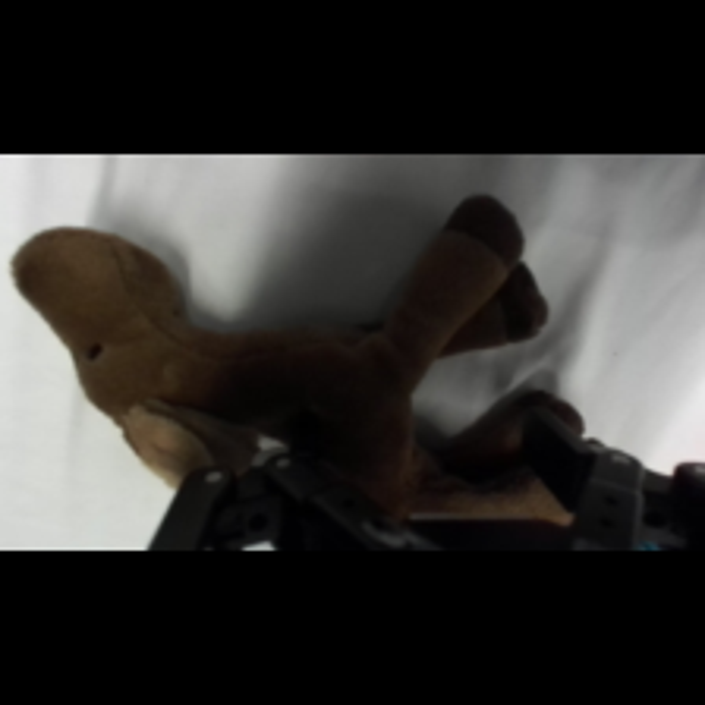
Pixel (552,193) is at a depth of 15.4 cm.
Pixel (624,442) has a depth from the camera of 19.6 cm.
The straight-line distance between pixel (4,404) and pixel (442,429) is 20.4 cm.
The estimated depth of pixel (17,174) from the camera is 14.3 cm.
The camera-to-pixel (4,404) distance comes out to 17.3 cm.
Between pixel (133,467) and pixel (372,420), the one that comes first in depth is pixel (372,420).
